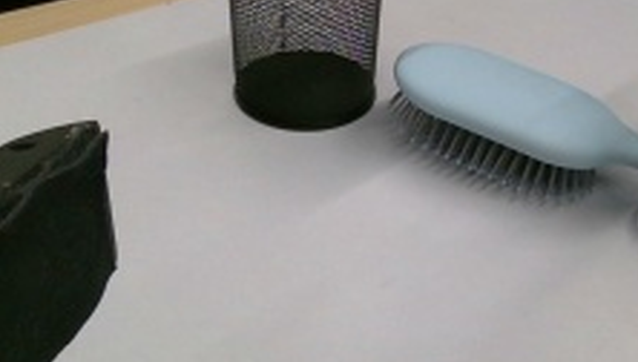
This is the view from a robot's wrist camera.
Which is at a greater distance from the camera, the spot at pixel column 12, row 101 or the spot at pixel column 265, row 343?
the spot at pixel column 12, row 101
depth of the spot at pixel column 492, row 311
25.0 cm
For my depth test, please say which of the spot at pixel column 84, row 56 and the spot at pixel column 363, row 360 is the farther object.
the spot at pixel column 84, row 56
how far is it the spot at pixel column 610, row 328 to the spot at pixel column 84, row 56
34.0 cm
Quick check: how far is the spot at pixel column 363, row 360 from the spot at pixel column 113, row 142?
18.2 cm
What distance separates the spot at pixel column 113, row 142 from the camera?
33.4 cm
